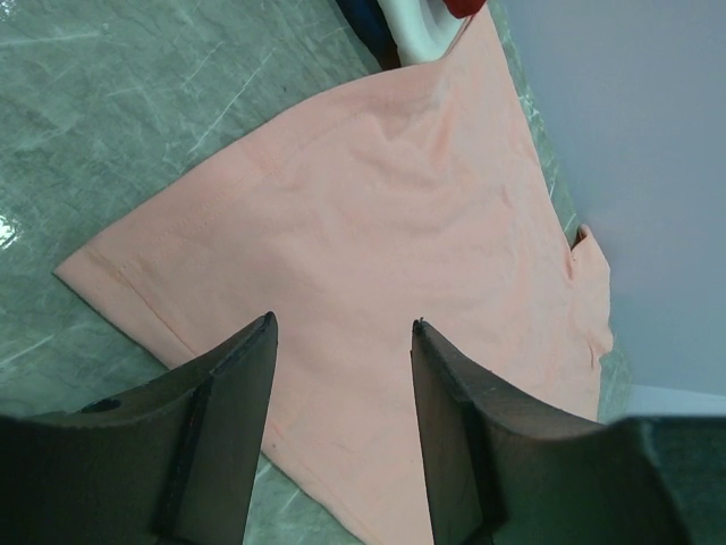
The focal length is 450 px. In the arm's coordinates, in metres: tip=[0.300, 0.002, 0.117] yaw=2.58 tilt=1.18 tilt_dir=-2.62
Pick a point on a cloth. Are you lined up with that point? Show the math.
Cloth: at (387, 204)
Spot straight below the gripper: (190, 320)
Offset right in the image: about 0.145 m
Offset up in the image: about 0.084 m
Image right, in the arm's axes = (cos(yaw), sin(yaw)) = (cos(2.58), sin(2.58)) = (-0.846, 0.533)
Image up, in the arm's axes = (-sin(yaw), cos(yaw)) = (-0.533, -0.846)
Move = offset right * image right + offset up * image up = 0.145 * (-0.846, 0.533) + 0.084 * (-0.533, -0.846) = (-0.167, 0.006) m
Target = tip + move = (0.300, 0.002) + (-0.167, 0.006) = (0.133, 0.008) m
Distance to move = sqrt((-0.167)^2 + 0.006^2) = 0.167 m
Lined up (within 0.02 m)? 0.167 >= 0.02, so no
